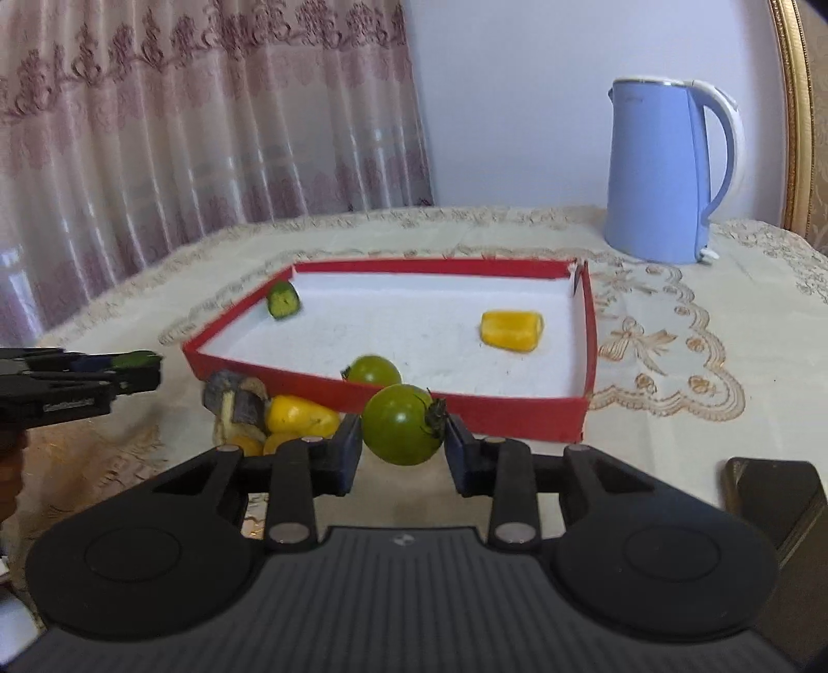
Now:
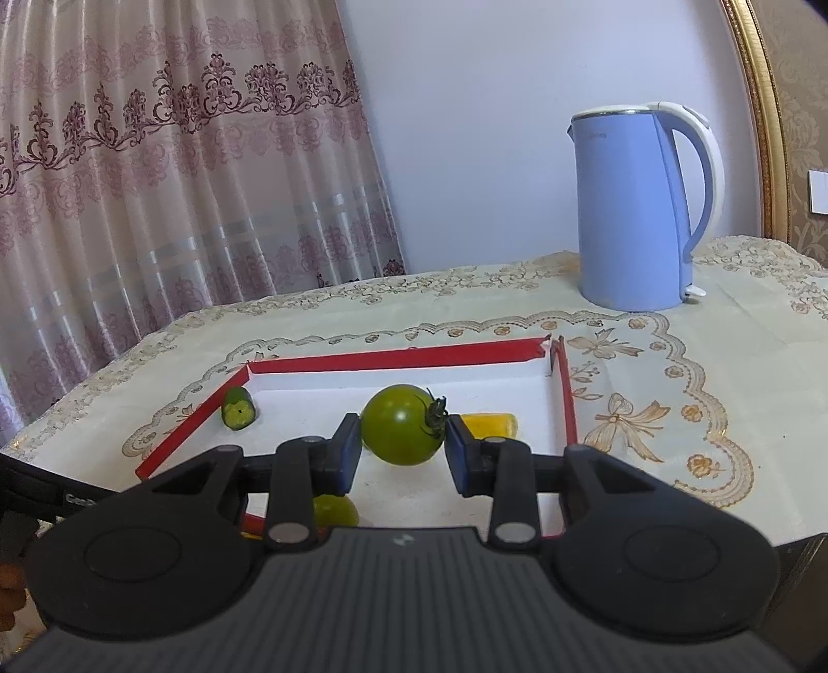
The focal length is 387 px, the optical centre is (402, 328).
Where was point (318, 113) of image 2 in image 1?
[364, 51]
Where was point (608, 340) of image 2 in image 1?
[626, 279]
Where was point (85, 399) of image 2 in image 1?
[117, 302]
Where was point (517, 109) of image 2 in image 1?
[561, 70]
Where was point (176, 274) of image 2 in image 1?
[212, 192]
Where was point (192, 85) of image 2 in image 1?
[242, 15]
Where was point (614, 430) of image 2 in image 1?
[626, 344]
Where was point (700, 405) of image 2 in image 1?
[702, 340]
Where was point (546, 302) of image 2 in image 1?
[572, 241]
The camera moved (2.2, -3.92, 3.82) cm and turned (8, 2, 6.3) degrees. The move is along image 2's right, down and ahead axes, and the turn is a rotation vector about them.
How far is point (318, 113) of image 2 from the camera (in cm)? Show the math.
Same point in image 1: (364, 51)
Lens distortion: too large to triangulate
Depth by eye ≈ 118.0 cm
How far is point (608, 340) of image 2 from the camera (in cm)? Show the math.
Same point in image 1: (626, 279)
Lens distortion: too large to triangulate
Depth by eye ≈ 34.1 cm
